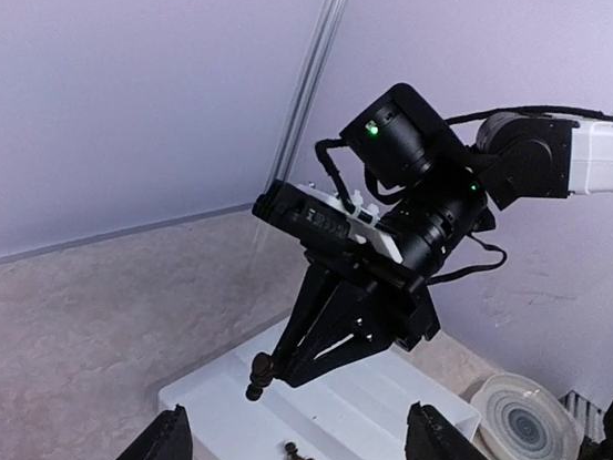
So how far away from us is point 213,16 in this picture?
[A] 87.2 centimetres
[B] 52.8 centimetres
B
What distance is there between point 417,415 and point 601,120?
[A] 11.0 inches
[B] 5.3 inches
A
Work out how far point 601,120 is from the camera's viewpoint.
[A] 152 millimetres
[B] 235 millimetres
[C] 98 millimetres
B
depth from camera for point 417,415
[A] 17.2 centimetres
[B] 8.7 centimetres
B
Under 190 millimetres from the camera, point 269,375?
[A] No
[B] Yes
A
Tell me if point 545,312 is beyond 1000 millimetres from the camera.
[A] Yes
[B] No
B
